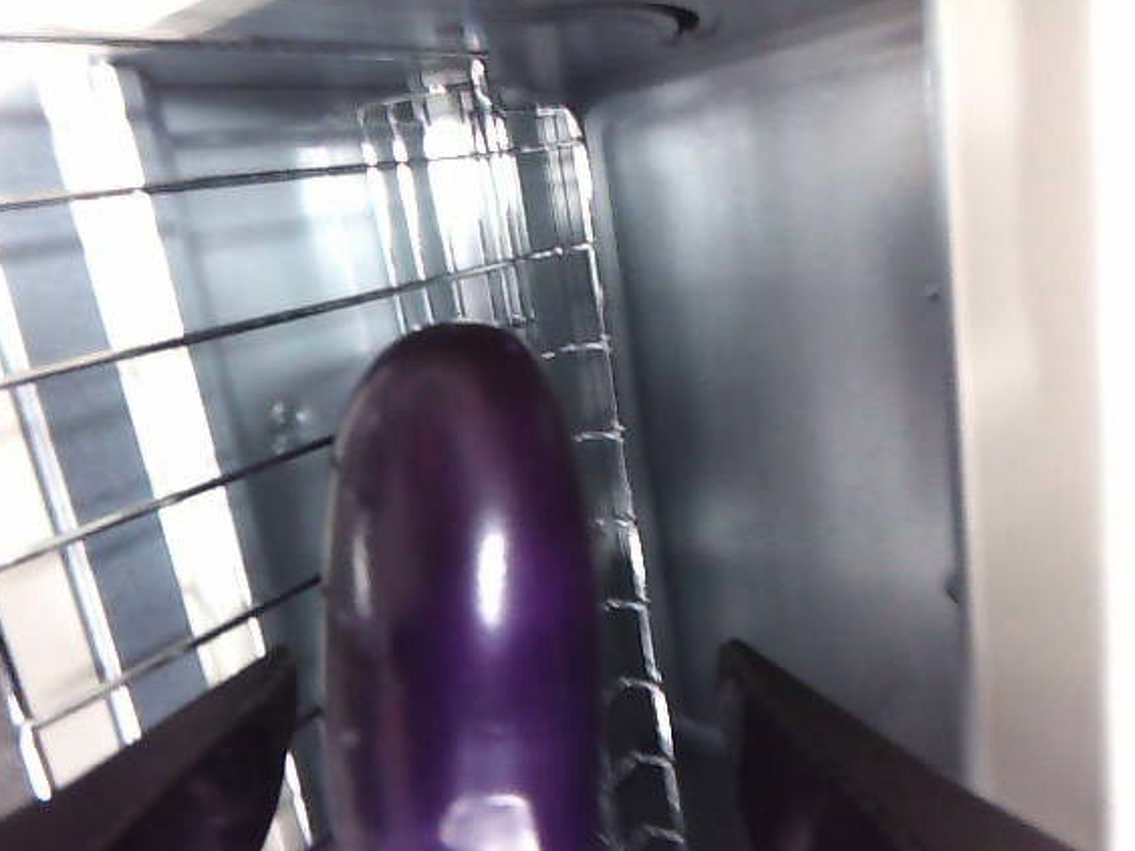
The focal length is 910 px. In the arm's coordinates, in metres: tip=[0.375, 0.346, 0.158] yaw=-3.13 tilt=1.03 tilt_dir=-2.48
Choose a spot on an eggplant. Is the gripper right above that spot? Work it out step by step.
Eggplant: at (460, 680)
Spot straight below the gripper: (513, 673)
Error right in the image: about -0.012 m
Error up in the image: about -0.001 m
Image right, in the arm's axes = (cos(yaw), sin(yaw)) = (cos(-3.13), sin(-3.13)) = (-1.000, -0.012)
Image up, in the arm's axes = (-sin(yaw), cos(yaw)) = (0.012, -1.000)
Move = error right * image right + error up * image up = -0.012 * (-1.000, -0.012) + (-0.001) * (0.012, -1.000) = (0.012, 0.001) m
Target = tip + move = (0.375, 0.346) + (0.012, 0.001) = (0.387, 0.347) m
Length of the move = sqrt(0.012^2 + 0.001^2) = 0.012 m
Lined up (within 0.02 m)? 0.012 < 0.02, so yes
